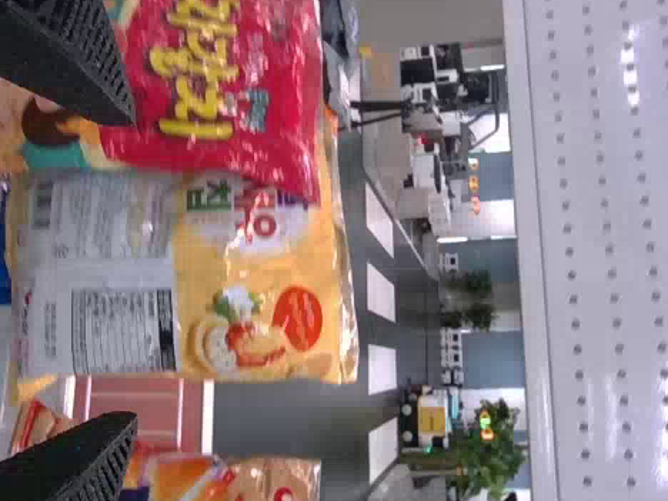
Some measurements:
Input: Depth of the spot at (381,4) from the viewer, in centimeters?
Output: The spot at (381,4) sits about 219.3 cm away.
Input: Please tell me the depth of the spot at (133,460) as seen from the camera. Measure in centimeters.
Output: 37.5 cm or so.
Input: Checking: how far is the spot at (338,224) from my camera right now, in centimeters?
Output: Around 40.7 cm.
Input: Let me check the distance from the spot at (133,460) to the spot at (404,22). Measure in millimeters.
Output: The distance is about 2231 mm.
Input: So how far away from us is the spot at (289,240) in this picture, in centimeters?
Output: I'd say 37.9 cm.
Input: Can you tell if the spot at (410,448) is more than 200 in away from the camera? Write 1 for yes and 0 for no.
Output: 1
